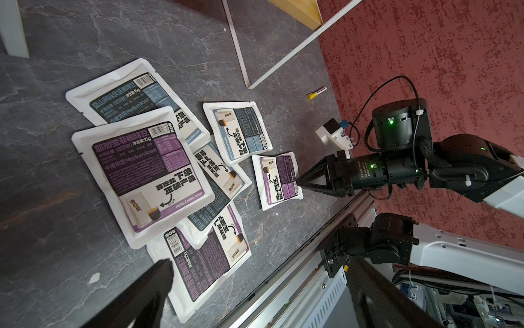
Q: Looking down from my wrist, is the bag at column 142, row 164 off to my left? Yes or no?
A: yes
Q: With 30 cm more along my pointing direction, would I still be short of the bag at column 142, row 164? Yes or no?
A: no
